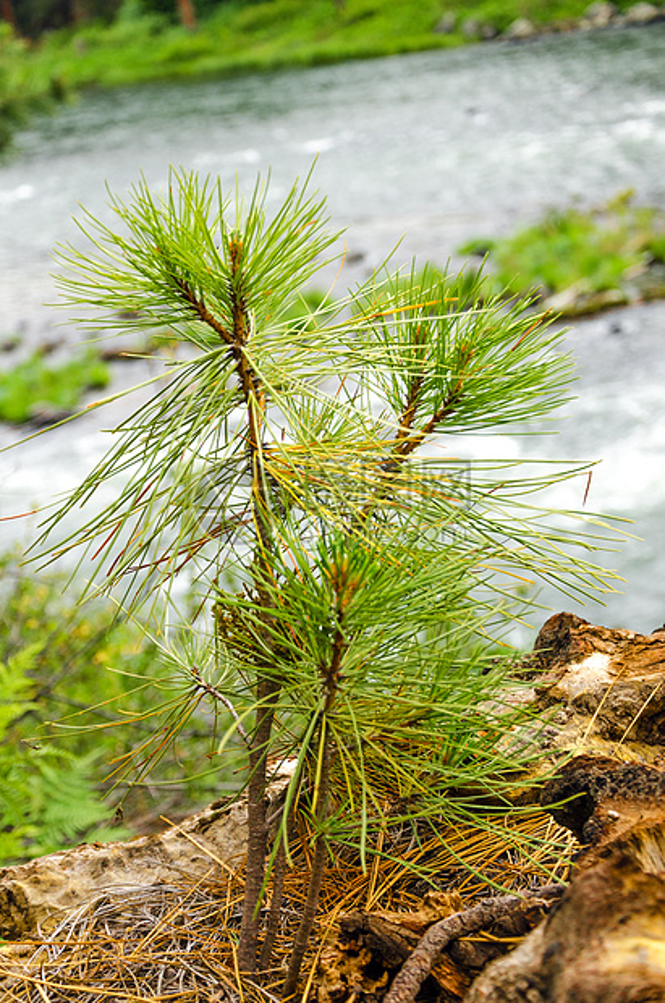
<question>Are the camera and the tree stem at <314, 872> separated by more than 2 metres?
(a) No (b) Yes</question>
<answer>a</answer>
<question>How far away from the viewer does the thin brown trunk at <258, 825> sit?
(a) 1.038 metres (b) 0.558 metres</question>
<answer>a</answer>
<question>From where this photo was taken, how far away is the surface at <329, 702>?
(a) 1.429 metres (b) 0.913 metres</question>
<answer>b</answer>
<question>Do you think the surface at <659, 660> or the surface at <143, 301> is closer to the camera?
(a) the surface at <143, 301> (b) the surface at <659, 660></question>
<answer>a</answer>
